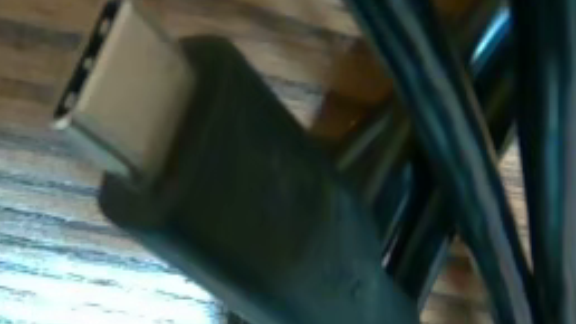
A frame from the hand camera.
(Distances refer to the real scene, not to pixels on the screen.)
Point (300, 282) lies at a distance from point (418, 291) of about 2 cm.
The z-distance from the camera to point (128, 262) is 8 cm.
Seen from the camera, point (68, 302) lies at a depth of 8 cm.
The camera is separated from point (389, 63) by 7 cm.
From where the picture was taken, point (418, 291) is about 8 cm away.
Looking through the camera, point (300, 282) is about 6 cm away.
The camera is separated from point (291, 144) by 6 cm.
